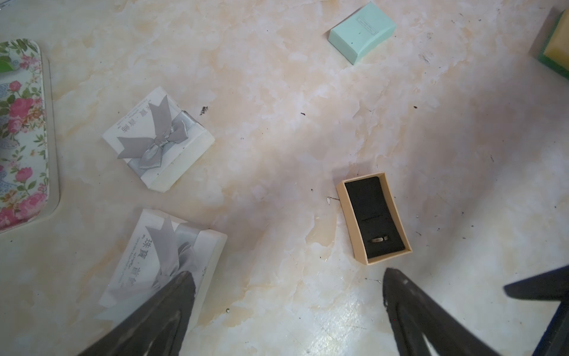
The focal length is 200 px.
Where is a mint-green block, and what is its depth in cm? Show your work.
Location: (368, 27)
Edges: (338, 50), (385, 14)
Apparent size = √((385 - 338)² + (50 - 14)²) = 59 px
True size ≈ 8.1 cm
Distance from the camera = focal length × true size / apparent size = 200 × 8.1 / 59 = 27.5 cm
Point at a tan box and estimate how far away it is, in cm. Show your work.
Location: (378, 217)
Edges: (347, 225), (397, 210)
Apparent size = √((397 - 347)² + (225 - 210)²) = 52 px
True size ≈ 5.3 cm
Distance from the camera = focal length × true size / apparent size = 200 × 5.3 / 52 = 20.4 cm
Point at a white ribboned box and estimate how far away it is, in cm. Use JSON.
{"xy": [135, 125], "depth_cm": 19.6}
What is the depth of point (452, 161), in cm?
24.4
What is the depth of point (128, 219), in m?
0.207
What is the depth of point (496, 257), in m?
0.218
